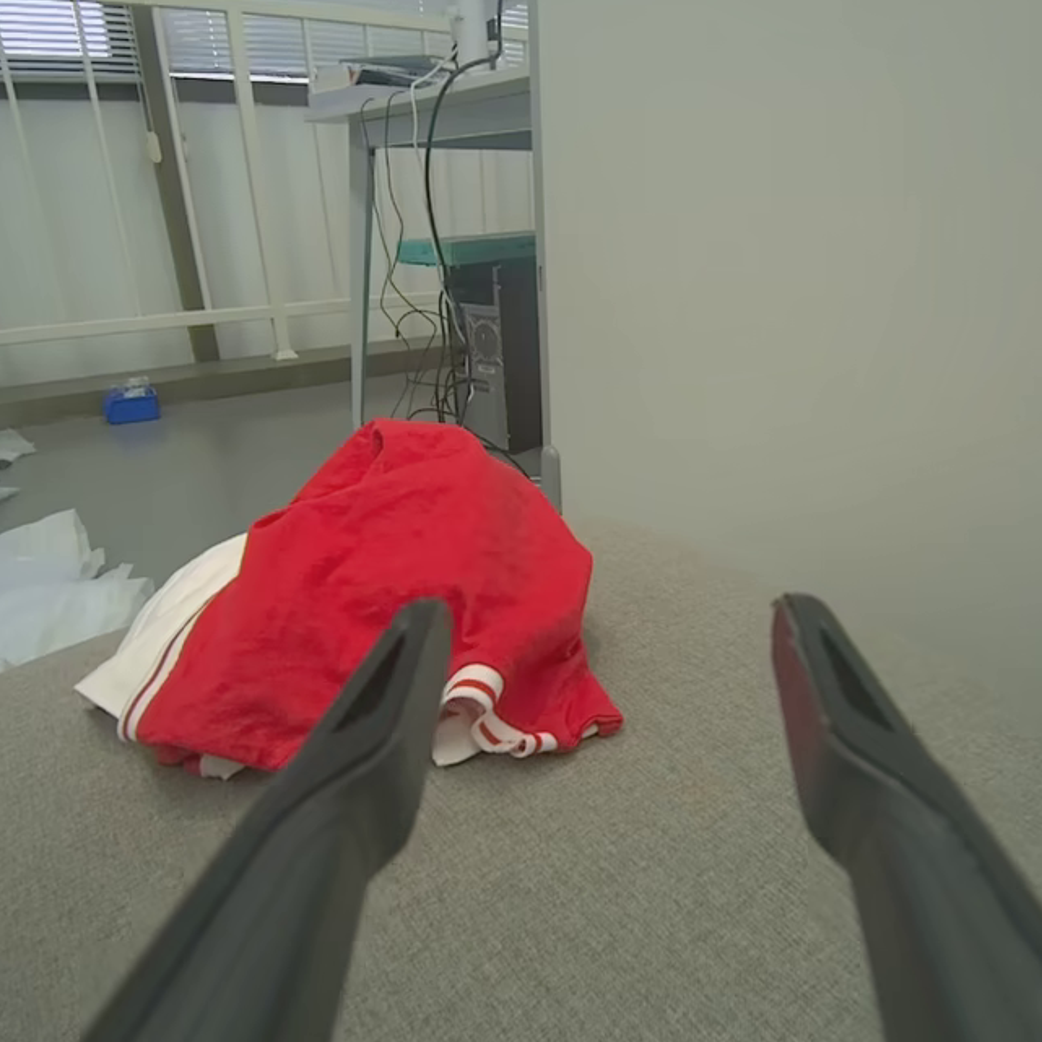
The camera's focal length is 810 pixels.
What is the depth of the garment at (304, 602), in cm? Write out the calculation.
True span ≈ 22.1 cm
Endpoints: (137, 620), (588, 574)
Apparent span = sqrt((588 - 137)^2 + (620 - 574)^2) = 453 px
Depth = focal length * true span / apparent span = 810 * 22.1 / 453 = 39.5 cm
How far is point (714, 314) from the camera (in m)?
0.87
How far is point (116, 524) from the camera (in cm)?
143.5
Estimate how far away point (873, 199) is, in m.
0.68
